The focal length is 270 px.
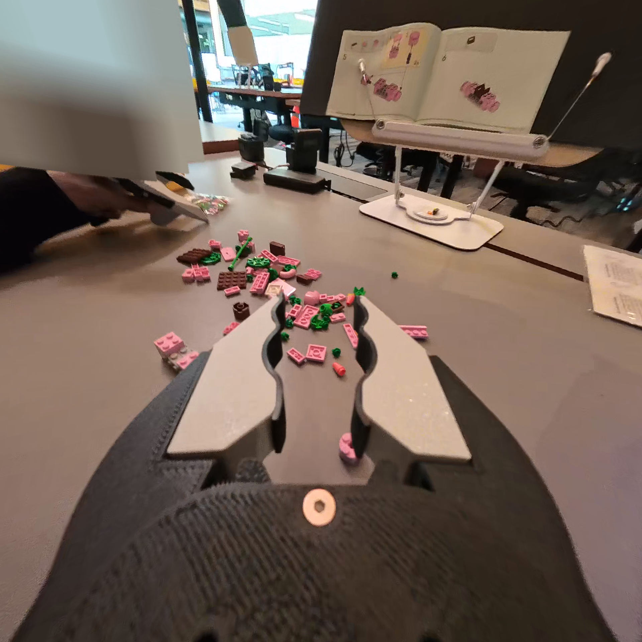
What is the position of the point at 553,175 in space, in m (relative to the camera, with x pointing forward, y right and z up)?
(1.748, 1.507, 0.947)

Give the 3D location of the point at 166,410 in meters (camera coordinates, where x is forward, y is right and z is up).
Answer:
(0.072, -0.042, -0.024)

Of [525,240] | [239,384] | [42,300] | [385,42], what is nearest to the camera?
[239,384]

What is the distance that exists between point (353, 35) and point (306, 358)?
0.446m

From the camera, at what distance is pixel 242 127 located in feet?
15.740

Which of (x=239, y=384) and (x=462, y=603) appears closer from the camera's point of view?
(x=462, y=603)

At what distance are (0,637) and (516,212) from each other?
2.495 metres

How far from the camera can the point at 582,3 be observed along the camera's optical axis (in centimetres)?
28.3

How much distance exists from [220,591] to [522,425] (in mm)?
232

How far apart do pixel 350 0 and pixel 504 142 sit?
283 millimetres

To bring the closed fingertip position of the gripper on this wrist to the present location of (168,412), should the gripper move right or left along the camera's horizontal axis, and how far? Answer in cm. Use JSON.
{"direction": "left", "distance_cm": 4.1}

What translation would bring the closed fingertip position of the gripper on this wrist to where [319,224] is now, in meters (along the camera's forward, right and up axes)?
(0.300, -0.003, 0.147)

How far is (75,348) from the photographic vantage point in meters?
0.233

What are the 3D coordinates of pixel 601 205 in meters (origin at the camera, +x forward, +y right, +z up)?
(2.861, 2.974, 1.231)

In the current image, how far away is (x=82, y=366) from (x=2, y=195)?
0.230 meters

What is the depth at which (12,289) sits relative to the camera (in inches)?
11.28

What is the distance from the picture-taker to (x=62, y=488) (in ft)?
0.511

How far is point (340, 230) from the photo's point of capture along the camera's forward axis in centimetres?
44.0

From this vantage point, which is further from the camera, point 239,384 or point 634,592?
point 634,592

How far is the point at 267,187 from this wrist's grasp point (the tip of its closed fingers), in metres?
0.531

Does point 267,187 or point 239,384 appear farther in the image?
point 267,187

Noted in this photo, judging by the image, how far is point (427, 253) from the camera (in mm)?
396

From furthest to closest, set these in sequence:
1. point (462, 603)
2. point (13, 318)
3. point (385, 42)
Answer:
point (385, 42), point (13, 318), point (462, 603)

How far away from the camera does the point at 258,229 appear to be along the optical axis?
428 millimetres

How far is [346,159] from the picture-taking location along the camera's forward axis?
11.802 ft

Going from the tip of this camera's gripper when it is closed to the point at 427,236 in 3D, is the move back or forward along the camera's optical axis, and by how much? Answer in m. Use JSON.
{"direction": "forward", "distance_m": 0.280}

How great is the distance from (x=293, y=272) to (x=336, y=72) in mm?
306
